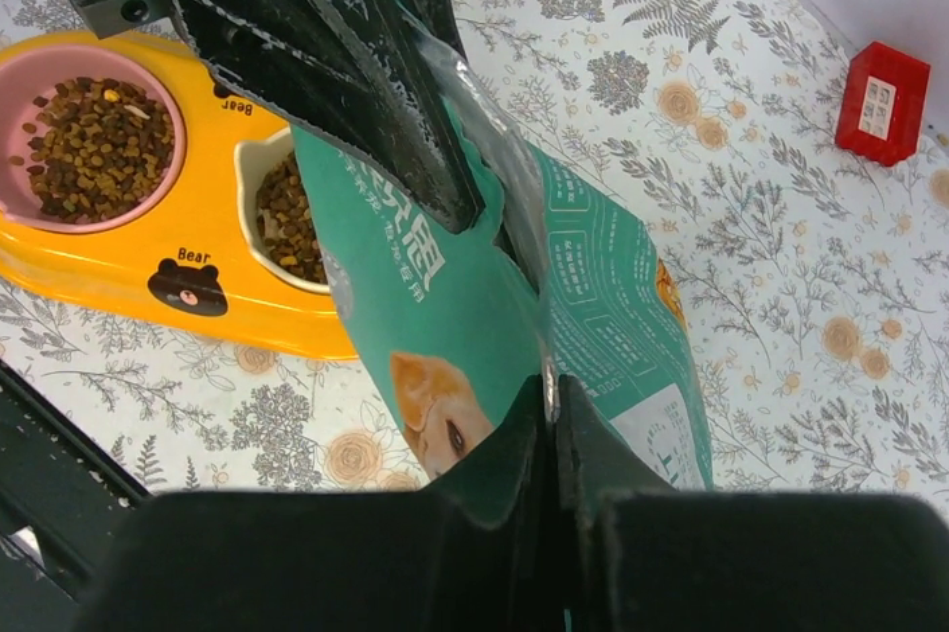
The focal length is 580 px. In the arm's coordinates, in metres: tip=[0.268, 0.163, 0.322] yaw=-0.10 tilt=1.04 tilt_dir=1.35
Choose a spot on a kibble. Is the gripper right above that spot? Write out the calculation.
Kibble: at (280, 201)
Going straight down, the gripper lands at: (478, 400)
Error right in the picture ~ -0.143 m
Error up in the picture ~ 0.137 m
Picture right, in the arm's axes = (cos(yaw), sin(yaw)) = (cos(-0.10), sin(-0.10)) = (0.995, -0.100)
Picture up, in the arm's axes = (-sin(yaw), cos(yaw)) = (0.100, 0.995)
Move = error right * picture right + error up * picture up = -0.143 * (0.995, -0.100) + 0.137 * (0.100, 0.995) = (-0.129, 0.151) m
Goal = tip + move = (0.268, 0.163) + (-0.129, 0.151) = (0.139, 0.314) m
Distance to move = sqrt((-0.129)**2 + 0.151**2) = 0.199 m
Lined up (within 0.02 m)? 0.199 >= 0.02, so no
